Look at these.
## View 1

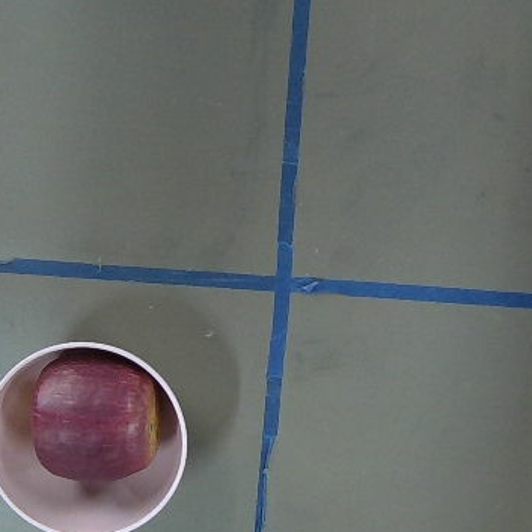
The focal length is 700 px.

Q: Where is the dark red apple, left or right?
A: left
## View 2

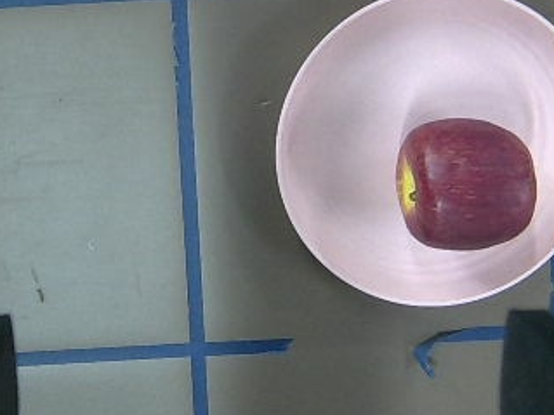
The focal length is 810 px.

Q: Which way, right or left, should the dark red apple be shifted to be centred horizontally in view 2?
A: left
